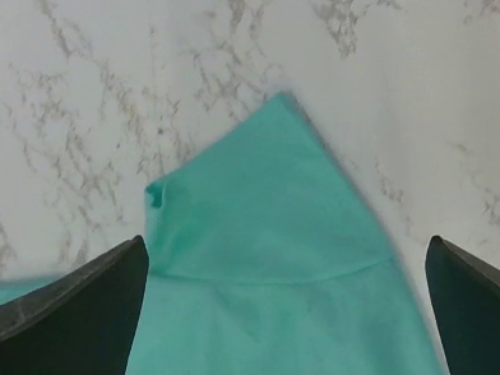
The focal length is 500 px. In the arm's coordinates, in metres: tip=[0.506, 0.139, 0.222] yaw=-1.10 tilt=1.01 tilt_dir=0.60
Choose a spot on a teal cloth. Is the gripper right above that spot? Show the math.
Teal cloth: pixel (283, 370)
Spot straight below the gripper: (348, 250)
Offset right in the image ≈ -0.048 m
Offset up in the image ≈ -0.083 m
Image right, in the arm's axes = (cos(yaw), sin(yaw)) = (cos(-1.10), sin(-1.10)) = (0.454, -0.891)
Image up, in the arm's axes = (-sin(yaw), cos(yaw)) = (0.891, 0.454)
Move = offset right · image right + offset up · image up = -0.048 · (0.454, -0.891) + (-0.083) · (0.891, 0.454) = (-0.096, 0.005) m
New position = tip + move = (0.506, 0.139) + (-0.096, 0.005) = (0.410, 0.144) m
Length of the move = √((-0.096)² + 0.005²) = 0.096 m
Lined up (within 0.02 m)? 0.096 ≥ 0.02, so no
